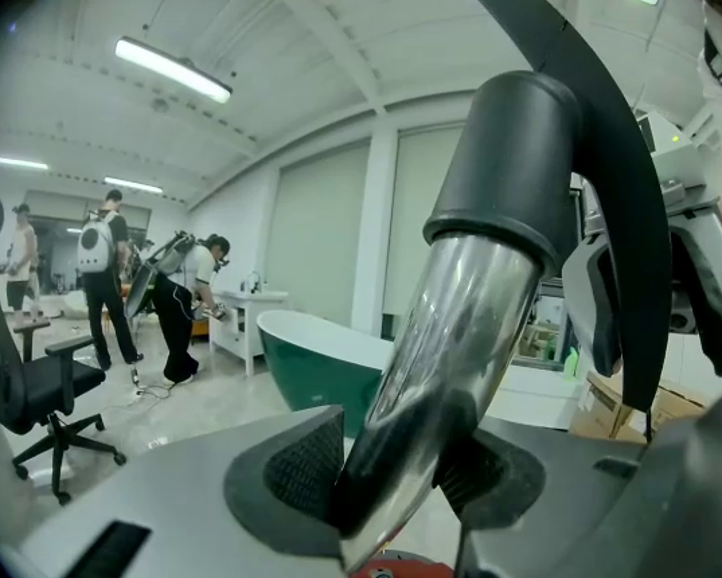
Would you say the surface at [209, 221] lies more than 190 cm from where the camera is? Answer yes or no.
Yes

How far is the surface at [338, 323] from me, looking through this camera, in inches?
About 77.9 in.

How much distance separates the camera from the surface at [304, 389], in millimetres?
Roughly 1083 mm from the viewpoint.

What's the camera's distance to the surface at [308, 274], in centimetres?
222.3 cm.

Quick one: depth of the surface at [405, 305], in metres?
Estimated at 1.675 m.

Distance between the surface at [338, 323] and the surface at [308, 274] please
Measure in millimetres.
Estimated: 650 mm.

